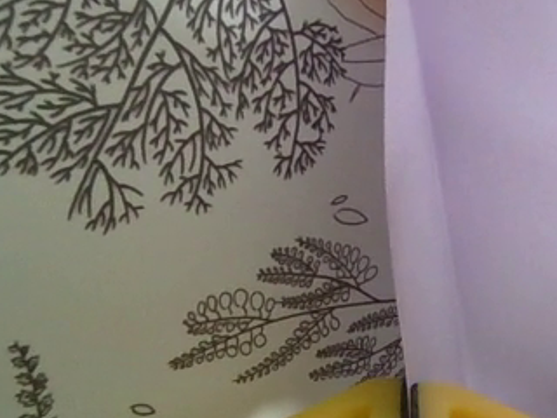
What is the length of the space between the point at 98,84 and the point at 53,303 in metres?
0.027

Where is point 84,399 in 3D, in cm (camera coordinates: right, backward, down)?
(-2.4, -9.1, 2.4)

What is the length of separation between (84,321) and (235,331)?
21 millimetres

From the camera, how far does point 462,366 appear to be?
114 millimetres

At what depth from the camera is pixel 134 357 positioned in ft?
0.306

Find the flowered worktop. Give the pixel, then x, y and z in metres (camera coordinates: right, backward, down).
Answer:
[44,239], at (-0.027, -0.086, 0.003)

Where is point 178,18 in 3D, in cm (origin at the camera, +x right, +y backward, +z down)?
(-1.3, -8.9, -2.4)

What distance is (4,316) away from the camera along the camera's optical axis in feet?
0.281

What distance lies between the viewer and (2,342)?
86 millimetres

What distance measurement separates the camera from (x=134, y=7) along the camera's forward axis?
0.086 meters

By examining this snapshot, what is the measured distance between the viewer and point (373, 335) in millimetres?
111

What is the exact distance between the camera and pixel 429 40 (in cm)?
10.2

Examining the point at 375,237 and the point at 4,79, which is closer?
the point at 4,79

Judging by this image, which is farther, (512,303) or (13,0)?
(512,303)

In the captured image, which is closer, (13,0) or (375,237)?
(13,0)

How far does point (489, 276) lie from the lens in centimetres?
11.0
